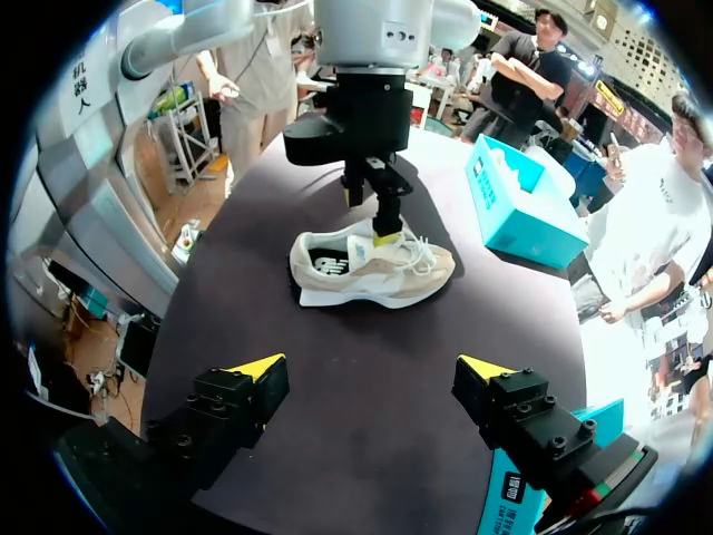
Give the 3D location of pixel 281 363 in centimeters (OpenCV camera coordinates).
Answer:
(-4.5, 4.5, 10.5)

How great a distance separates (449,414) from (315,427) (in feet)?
0.700

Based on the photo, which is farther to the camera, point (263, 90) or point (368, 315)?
point (263, 90)

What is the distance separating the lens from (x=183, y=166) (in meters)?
1.320

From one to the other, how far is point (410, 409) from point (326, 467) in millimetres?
161

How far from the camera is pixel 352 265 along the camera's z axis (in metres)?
0.330

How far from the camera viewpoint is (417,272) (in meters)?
0.362

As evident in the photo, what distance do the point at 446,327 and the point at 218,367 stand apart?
400mm

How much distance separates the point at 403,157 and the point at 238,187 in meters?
0.492

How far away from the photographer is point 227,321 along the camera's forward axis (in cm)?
34.2

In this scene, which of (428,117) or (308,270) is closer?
(308,270)

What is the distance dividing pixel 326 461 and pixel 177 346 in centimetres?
31.8

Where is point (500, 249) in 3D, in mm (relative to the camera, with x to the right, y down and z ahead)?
(318, -62, 516)

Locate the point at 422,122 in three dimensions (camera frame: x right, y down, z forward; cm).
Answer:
(35.9, -107.5, 138.1)

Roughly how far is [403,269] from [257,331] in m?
0.254

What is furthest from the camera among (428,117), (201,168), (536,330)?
(428,117)

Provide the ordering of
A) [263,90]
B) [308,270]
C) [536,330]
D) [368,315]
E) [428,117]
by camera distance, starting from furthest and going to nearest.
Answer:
[428,117], [263,90], [536,330], [368,315], [308,270]

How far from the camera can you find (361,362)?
34.9cm

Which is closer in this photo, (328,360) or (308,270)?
(308,270)

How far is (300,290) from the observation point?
39.5 centimetres

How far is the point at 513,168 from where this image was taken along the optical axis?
654 mm

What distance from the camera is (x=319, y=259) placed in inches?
14.63

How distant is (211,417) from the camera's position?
0.052m
